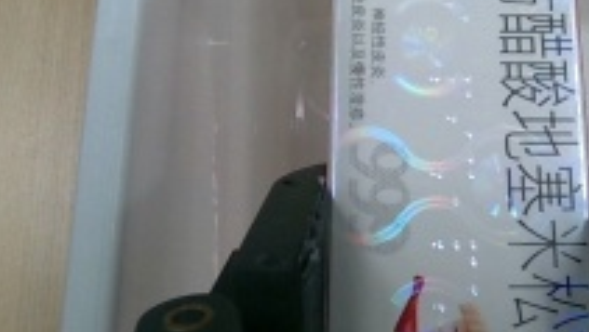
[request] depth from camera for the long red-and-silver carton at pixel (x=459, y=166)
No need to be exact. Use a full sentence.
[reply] The camera is separated from the long red-and-silver carton at pixel (x=459, y=166) by 3 inches.
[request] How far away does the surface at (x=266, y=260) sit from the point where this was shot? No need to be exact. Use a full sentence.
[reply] Seen from the camera, the surface at (x=266, y=260) lies at a depth of 3 inches.
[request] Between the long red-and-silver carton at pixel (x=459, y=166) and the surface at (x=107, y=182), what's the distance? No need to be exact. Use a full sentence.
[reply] Going straight from the long red-and-silver carton at pixel (x=459, y=166) to the surface at (x=107, y=182) covers 2 inches.
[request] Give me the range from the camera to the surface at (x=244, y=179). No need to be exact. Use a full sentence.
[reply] In camera coordinates, the surface at (x=244, y=179) has a depth of 9 inches.
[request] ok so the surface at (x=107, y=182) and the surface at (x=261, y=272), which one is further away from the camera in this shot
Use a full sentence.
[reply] Out of the surface at (x=107, y=182) and the surface at (x=261, y=272), the one further from the camera is the surface at (x=107, y=182).
